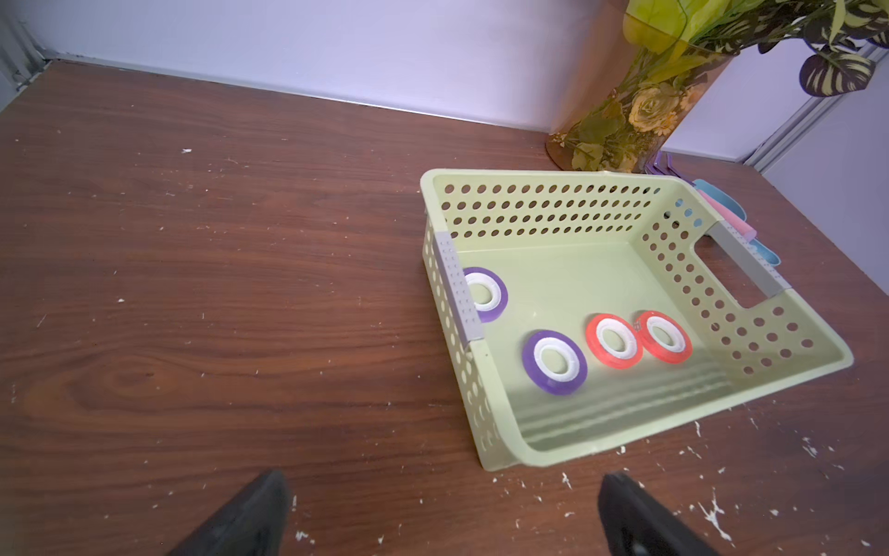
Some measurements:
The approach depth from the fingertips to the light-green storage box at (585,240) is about thirty centimetres.
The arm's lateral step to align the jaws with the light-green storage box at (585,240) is seventeen centimetres right.
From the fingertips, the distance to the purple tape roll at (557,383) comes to eighteen centimetres.
